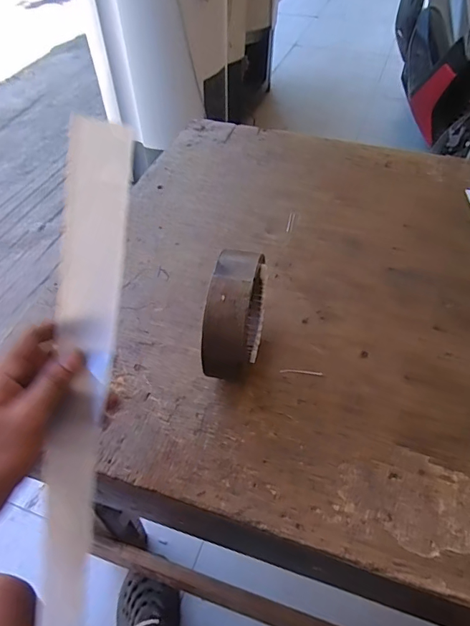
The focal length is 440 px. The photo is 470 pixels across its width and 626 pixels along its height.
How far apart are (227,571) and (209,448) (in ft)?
2.22

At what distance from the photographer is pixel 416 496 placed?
375mm

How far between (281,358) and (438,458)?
173 millimetres

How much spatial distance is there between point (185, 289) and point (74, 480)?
0.26 m

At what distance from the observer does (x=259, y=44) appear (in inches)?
83.42

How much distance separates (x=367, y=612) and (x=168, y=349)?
0.75 metres

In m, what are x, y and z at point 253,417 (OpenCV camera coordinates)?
(0.018, 0.101, 0.424)

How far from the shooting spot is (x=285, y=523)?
36.2cm

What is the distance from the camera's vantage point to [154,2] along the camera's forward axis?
130.7 cm

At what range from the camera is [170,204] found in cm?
65.4

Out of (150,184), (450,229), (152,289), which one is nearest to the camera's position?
(152,289)

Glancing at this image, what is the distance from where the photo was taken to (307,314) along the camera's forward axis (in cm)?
50.9

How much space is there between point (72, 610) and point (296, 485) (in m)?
0.20

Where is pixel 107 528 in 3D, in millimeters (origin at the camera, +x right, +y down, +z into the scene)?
(-211, 357, 727)

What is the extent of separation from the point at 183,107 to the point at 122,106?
0.21 m

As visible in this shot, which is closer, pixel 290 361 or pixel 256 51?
pixel 290 361

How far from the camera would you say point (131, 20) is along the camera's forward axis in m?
1.34

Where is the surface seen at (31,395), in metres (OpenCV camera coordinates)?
(-0.139, 0.056, 0.300)

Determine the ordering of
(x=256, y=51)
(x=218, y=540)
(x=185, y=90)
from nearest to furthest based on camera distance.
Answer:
(x=218, y=540)
(x=185, y=90)
(x=256, y=51)

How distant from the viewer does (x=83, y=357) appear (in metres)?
0.34

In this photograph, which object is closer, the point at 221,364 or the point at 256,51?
the point at 221,364

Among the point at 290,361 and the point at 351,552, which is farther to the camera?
the point at 290,361

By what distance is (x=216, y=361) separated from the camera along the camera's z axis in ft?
1.24
